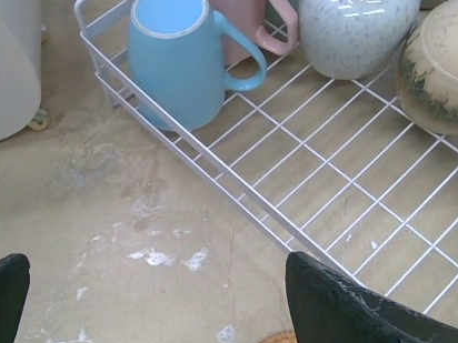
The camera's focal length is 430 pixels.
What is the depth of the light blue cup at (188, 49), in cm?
33.4
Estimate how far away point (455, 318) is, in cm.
34.9
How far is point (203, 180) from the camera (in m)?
0.42
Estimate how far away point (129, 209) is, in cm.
41.6
